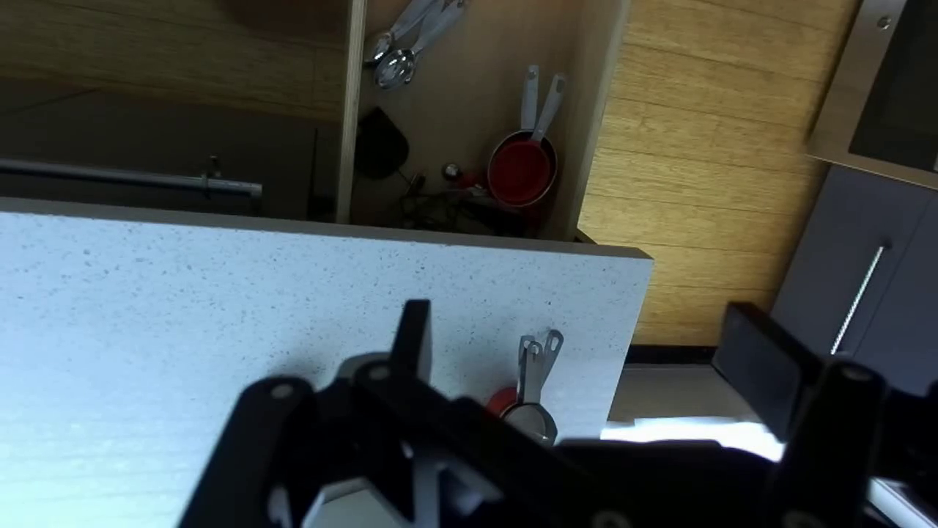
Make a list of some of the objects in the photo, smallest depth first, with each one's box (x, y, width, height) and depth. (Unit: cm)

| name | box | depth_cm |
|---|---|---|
| metal measuring spoon | [374, 0, 91, 90] | 57.3 |
| open wooden drawer | [337, 0, 291, 241] | 60.7 |
| grey cabinet | [854, 201, 84, 194] | 143.4 |
| stainless steel oven | [808, 0, 130, 188] | 146.2 |
| grey cabinet | [771, 166, 163, 190] | 159.1 |

